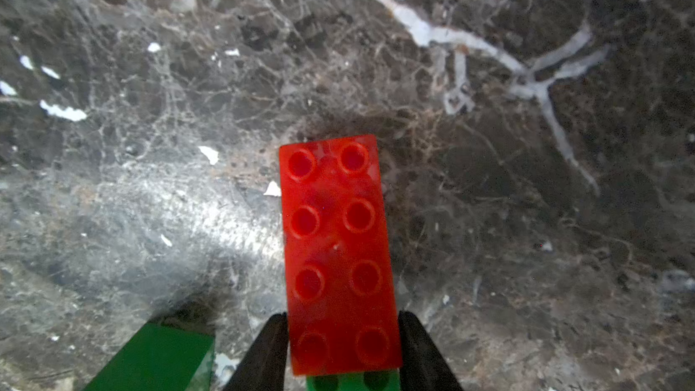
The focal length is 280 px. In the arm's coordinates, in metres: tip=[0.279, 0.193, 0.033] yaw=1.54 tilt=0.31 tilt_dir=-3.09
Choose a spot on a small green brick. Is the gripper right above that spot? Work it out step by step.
Small green brick: pixel (353, 384)
Going straight down, the gripper lands at: (339, 327)
Error right in the picture ≈ 0.004 m
Error up in the picture ≈ -0.011 m
Picture right, in the arm's axes = (cos(yaw), sin(yaw)) = (cos(1.54), sin(1.54)) = (0.031, 1.000)
Picture up, in the arm's axes = (-sin(yaw), cos(yaw)) = (-1.000, 0.031)
Move = error right · picture right + error up · picture up = 0.004 · (0.031, 1.000) + (-0.011) · (-1.000, 0.031) = (0.011, 0.004) m
Target = tip + move = (0.279, 0.193) + (0.011, 0.004) = (0.290, 0.197) m
Distance to move = √(0.011² + 0.004²) = 0.012 m
Lined up (within 0.02 m)? 0.012 < 0.02, so yes
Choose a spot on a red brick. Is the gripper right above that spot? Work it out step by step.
Red brick: pixel (338, 252)
Going straight down, the gripper lands at: (339, 327)
Error right in the picture ≈ -0.001 m
Error up in the picture ≈ 0.028 m
Picture right, in the arm's axes = (cos(yaw), sin(yaw)) = (cos(1.54), sin(1.54)) = (0.031, 1.000)
Picture up, in the arm's axes = (-sin(yaw), cos(yaw)) = (-1.000, 0.031)
Move = error right · picture right + error up · picture up = -0.001 · (0.031, 1.000) + 0.028 · (-1.000, 0.031) = (-0.028, 0.000) m
Target = tip + move = (0.279, 0.193) + (-0.028, 0.000) = (0.251, 0.193) m
Distance to move = √((-0.028)² + 0.000²) = 0.028 m
Lined up (within 0.02 m)? 0.028 ≥ 0.02, so no
